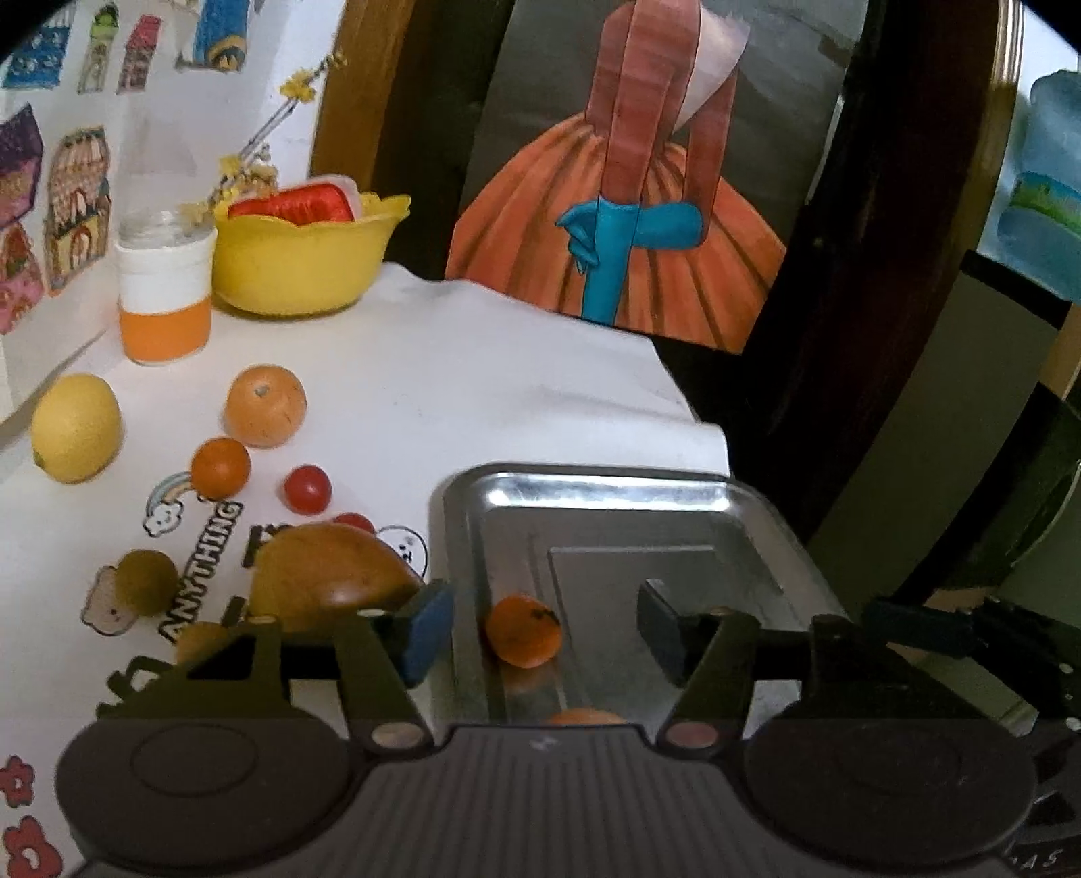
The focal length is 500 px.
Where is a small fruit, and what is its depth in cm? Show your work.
Position in the image: (524, 630)
Opposite edges: (492, 652), (552, 612)
Size in pixels = sqrt((552 - 492)^2 + (652 - 612)^2) = 72 px
Physical size: about 2.8 cm
Depth = focal length * physical size / size in pixels = 500 * 2.8 / 72 = 19.4 cm
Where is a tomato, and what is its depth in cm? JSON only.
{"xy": [308, 489], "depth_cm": 22.0}
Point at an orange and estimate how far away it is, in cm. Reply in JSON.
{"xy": [265, 406], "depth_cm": 23.8}
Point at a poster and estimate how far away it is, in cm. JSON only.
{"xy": [629, 203], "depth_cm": 73.2}
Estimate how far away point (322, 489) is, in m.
0.224
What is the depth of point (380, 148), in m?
0.466
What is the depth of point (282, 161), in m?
0.441
